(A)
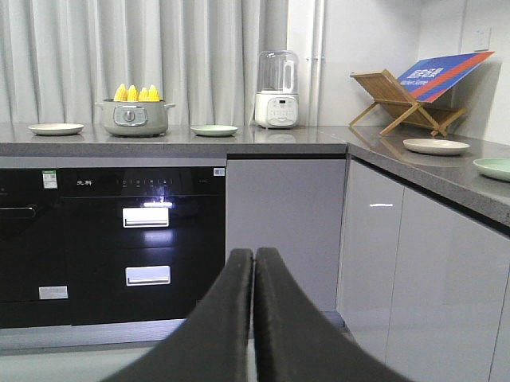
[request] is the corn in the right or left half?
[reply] Left.
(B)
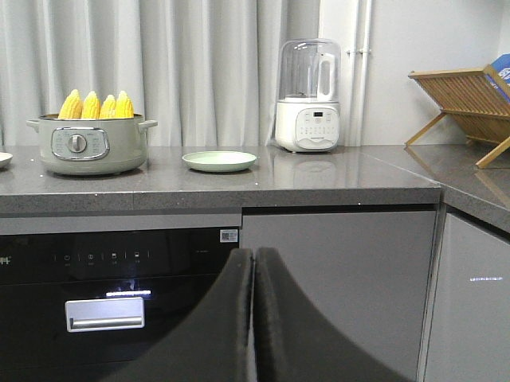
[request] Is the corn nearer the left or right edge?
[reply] Left.
